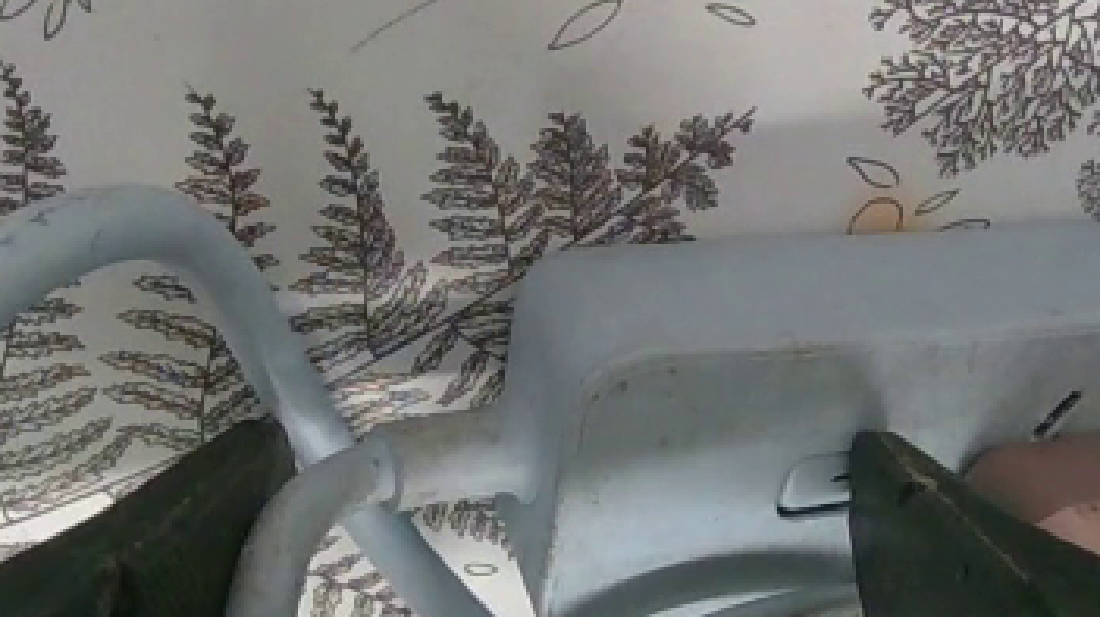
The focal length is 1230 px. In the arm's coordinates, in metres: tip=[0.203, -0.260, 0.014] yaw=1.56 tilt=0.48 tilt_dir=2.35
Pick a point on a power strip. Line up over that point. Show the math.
Power strip: at (687, 383)
Where the gripper would land: (565, 448)
Error right in the image ~ 0.010 m
Error up in the image ~ 0.016 m
Image right, in the arm's axes = (cos(yaw), sin(yaw)) = (cos(1.56), sin(1.56)) = (0.011, 1.000)
Image up, in the arm's axes = (-sin(yaw), cos(yaw)) = (-1.000, 0.011)
Move = error right * image right + error up * image up = 0.010 * (0.011, 1.000) + 0.016 * (-1.000, 0.011) = (-0.016, 0.010) m
Target = tip + move = (0.203, -0.260) + (-0.016, 0.010) = (0.187, -0.250) m
Length of the move = sqrt((-0.016)**2 + 0.010**2) = 0.019 m
Already lined up (within 0.02 m)? 0.019 < 0.02, so yes
